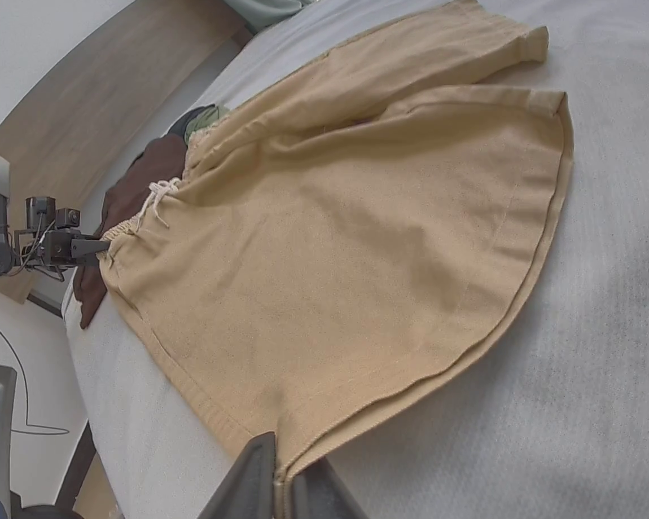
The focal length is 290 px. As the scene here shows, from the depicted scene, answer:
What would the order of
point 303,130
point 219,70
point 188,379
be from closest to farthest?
point 188,379 → point 303,130 → point 219,70

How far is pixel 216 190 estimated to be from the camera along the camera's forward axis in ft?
0.937

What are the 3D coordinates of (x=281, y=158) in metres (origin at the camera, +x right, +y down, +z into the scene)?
(-0.036, -0.087, 0.246)

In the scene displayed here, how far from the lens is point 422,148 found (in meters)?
0.170

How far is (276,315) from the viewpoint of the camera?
0.160 metres

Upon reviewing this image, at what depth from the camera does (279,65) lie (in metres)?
0.546

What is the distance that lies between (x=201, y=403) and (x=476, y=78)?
270 mm

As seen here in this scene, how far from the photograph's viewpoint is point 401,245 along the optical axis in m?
0.139

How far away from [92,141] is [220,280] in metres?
0.965

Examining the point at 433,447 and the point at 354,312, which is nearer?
the point at 433,447

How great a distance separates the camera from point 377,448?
10.0 cm

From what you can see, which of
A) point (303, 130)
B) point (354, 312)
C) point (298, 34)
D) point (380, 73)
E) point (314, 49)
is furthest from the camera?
point (298, 34)

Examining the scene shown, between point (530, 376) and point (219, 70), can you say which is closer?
point (530, 376)

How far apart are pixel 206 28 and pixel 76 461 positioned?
1891mm

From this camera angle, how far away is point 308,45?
0.520m

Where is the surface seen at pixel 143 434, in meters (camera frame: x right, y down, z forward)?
(-0.137, 0.135, 0.175)

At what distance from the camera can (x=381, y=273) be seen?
139mm

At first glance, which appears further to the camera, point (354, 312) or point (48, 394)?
point (48, 394)

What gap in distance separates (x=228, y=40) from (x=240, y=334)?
142.7 centimetres

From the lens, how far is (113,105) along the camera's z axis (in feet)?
2.589

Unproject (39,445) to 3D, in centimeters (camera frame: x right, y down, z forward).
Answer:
(-103.0, 67.8, 62.6)

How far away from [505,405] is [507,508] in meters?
0.035

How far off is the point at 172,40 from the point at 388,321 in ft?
4.451
